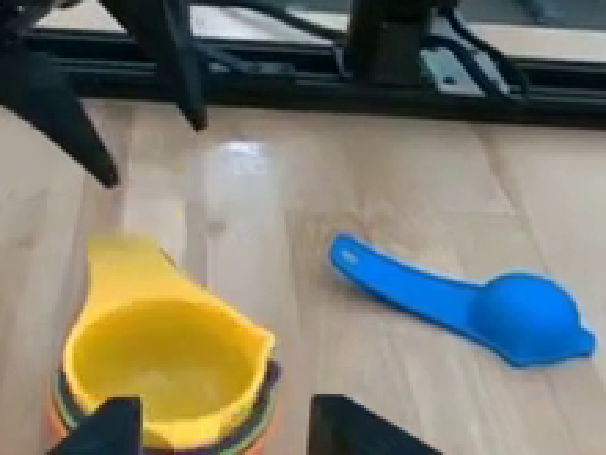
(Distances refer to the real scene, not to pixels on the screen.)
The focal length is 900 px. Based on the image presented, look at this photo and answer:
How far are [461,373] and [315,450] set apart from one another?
0.341m

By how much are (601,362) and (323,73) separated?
296 millimetres

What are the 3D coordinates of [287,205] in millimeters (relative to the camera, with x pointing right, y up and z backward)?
(-11, 13, -532)

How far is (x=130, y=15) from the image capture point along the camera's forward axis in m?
0.363

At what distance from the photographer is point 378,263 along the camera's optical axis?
18.67 inches

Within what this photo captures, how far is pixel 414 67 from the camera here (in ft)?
2.105

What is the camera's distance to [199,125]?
377 mm

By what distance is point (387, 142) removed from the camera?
0.613 m

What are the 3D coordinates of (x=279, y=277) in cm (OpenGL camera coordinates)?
(-1.4, -2.6, -47.4)

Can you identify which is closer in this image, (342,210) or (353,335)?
(353,335)

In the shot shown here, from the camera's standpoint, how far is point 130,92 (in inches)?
24.12

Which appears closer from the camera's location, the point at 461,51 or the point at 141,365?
the point at 141,365

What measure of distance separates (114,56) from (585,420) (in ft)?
1.294

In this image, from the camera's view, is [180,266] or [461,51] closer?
[180,266]

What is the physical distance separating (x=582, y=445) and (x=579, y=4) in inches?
131.31

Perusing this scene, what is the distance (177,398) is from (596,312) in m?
0.256

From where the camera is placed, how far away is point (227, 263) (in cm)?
47.6

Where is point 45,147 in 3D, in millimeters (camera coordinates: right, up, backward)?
(-164, 51, -551)

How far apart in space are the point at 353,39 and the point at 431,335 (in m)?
0.262

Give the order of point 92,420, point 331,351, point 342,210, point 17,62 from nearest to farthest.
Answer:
1. point 92,420
2. point 17,62
3. point 331,351
4. point 342,210

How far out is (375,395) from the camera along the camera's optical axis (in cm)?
41.1

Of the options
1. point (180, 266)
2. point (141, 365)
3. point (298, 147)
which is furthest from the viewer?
point (298, 147)

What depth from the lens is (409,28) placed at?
2.048ft
